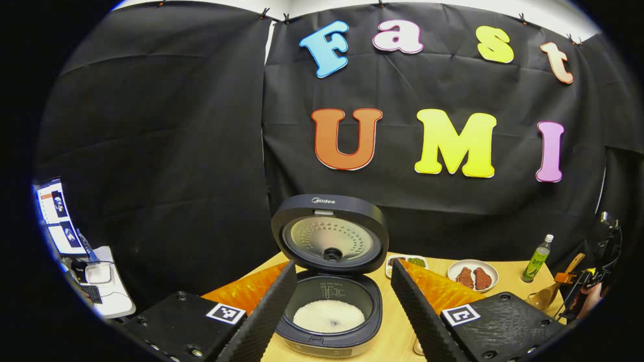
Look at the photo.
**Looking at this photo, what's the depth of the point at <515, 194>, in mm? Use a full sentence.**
From the viewpoint of this photo, the point at <515, 194> is 558 mm away.

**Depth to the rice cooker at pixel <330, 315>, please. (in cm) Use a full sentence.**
The distance between the lens and the rice cooker at pixel <330, 315> is 37.7 cm.

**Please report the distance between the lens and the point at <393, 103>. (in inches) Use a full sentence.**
The estimated depth of the point at <393, 103> from the camera is 29.3 in.

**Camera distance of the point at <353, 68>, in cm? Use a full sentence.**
From where the picture was taken, the point at <353, 68> is about 78.8 cm away.

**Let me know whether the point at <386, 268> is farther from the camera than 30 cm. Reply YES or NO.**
YES

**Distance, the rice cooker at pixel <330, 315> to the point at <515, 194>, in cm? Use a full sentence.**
Measured in 3D, the distance from the rice cooker at pixel <330, 315> to the point at <515, 194> is 82.6 cm.

